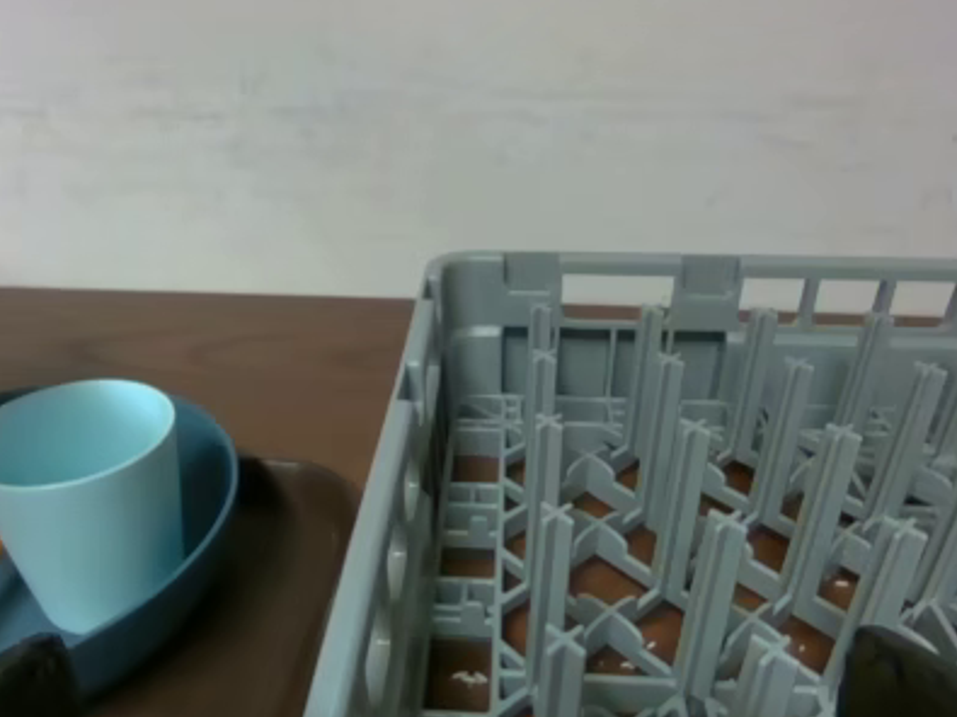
Operator: Would the light blue cup be cut away before the middle if you cropped the photo bit by bit from its left side? Answer in JSON.
Robot: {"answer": "yes"}
Operator: As the wrist camera sees it, which direction, left or right, brings the gripper toward contact with the light blue cup? Answer in JSON.
Robot: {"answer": "left"}
